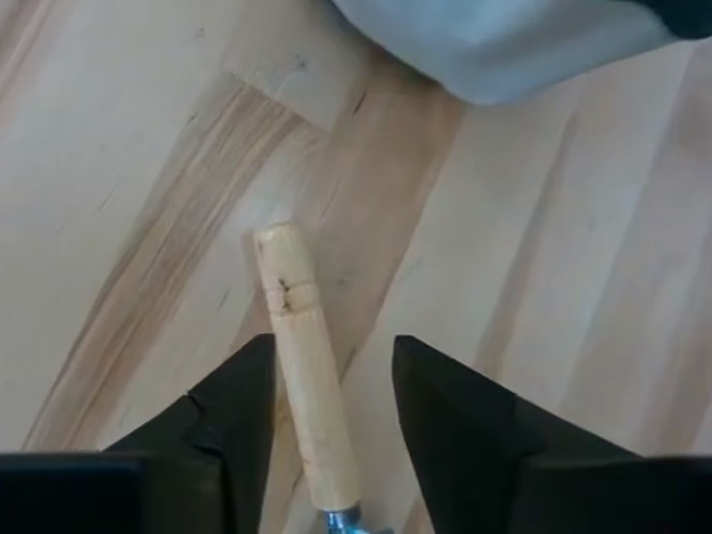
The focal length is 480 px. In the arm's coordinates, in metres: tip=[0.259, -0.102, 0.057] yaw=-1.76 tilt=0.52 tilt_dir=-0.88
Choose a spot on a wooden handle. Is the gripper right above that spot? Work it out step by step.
Wooden handle: at (307, 361)
Going straight down, the gripper lands at: (281, 338)
Error right in the image: about 0.009 m
Error up in the image: about -0.008 m
Image right, in the arm's axes = (cos(yaw), sin(yaw)) = (cos(-1.76), sin(-1.76)) = (-0.188, -0.982)
Image up, in the arm's axes = (-sin(yaw), cos(yaw)) = (0.982, -0.188)
Move = error right * image right + error up * image up = 0.009 * (-0.188, -0.982) + (-0.008) * (0.982, -0.188) = (-0.010, -0.007) m
New position = tip + move = (0.259, -0.102) + (-0.010, -0.007) = (0.249, -0.109) m
Distance to move = sqrt((-0.010)^2 + (-0.007)^2) = 0.012 m
Lined up (within 0.02 m)? 0.012 < 0.02, so yes
